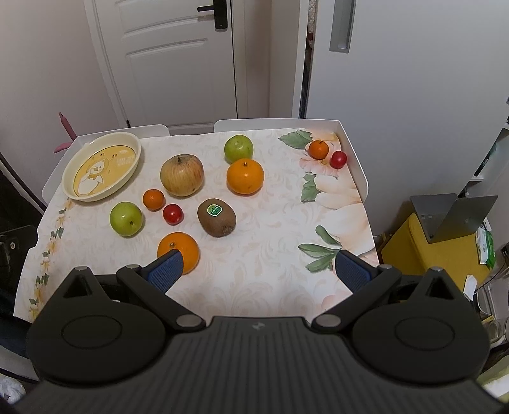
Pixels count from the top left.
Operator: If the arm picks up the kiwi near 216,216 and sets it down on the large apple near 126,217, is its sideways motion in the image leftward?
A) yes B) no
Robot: A) yes
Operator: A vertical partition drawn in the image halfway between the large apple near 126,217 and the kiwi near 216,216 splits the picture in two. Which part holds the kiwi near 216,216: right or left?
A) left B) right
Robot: B) right
